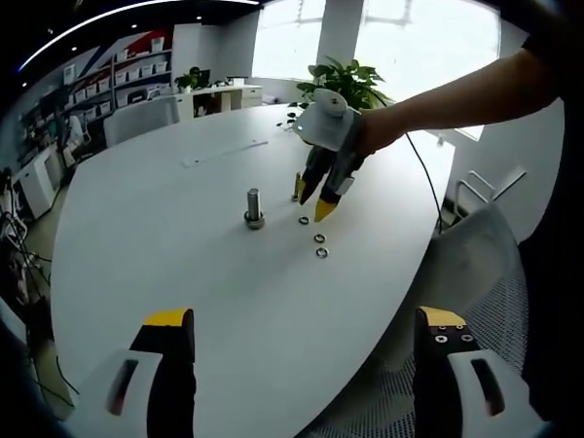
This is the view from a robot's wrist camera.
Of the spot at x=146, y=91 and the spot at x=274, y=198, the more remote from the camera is the spot at x=146, y=91.
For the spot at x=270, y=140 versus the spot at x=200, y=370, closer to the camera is the spot at x=200, y=370.
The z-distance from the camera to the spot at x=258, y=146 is 63.8cm.
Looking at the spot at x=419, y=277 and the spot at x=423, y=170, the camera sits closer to the spot at x=419, y=277.
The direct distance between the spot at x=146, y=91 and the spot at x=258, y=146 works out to 483.1cm.
